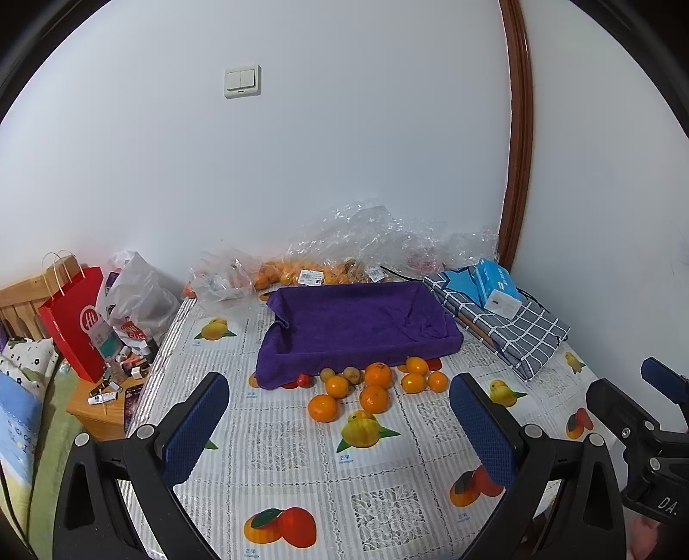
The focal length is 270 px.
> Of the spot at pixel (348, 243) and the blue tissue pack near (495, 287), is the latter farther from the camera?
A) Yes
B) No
B
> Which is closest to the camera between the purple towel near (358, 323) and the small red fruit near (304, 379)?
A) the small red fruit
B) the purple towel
A
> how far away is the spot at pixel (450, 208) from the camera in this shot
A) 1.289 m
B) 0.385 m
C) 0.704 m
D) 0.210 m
C
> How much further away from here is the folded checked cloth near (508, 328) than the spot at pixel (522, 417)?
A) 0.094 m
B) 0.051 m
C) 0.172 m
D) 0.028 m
C
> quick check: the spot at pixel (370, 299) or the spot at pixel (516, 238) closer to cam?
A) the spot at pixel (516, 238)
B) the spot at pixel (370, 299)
B
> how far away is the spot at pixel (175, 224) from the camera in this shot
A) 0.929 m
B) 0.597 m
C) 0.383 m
B
